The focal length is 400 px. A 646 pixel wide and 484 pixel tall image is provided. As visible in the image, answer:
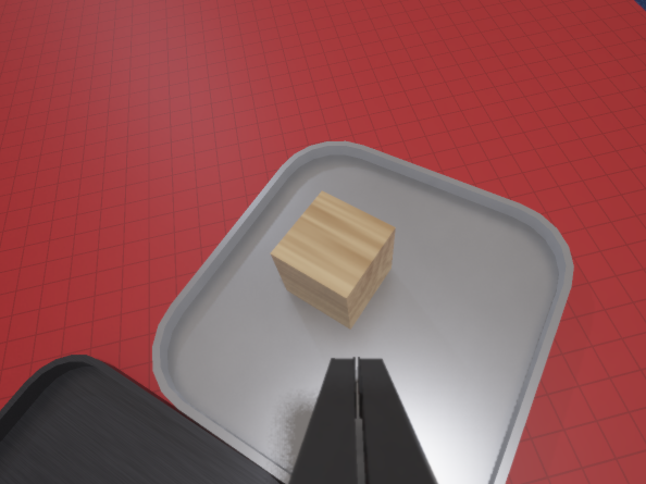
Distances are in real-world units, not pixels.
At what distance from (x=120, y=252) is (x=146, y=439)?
11.0 cm

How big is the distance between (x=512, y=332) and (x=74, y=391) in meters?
0.22

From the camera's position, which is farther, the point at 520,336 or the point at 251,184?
the point at 251,184

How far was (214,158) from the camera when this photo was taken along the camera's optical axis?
0.908 feet

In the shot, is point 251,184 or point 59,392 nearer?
point 59,392

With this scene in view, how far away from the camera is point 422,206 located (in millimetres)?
237

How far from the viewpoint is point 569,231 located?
222 mm

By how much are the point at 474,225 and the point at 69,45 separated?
0.37 m

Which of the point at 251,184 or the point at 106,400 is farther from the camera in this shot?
the point at 251,184

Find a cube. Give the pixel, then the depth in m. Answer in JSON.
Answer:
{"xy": [335, 258], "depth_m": 0.178}

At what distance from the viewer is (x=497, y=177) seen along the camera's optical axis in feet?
0.80

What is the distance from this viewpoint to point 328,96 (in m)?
0.30

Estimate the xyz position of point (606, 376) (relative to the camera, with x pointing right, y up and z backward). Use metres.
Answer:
(0.132, -0.063, -0.181)

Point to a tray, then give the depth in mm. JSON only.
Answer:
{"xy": [423, 319], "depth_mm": 202}

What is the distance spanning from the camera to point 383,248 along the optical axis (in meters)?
0.18

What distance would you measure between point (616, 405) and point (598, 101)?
0.20 m

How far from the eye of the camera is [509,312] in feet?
0.65

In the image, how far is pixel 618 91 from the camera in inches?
10.68

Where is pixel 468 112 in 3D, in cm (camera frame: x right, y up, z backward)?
(10.0, 8.9, -27.5)
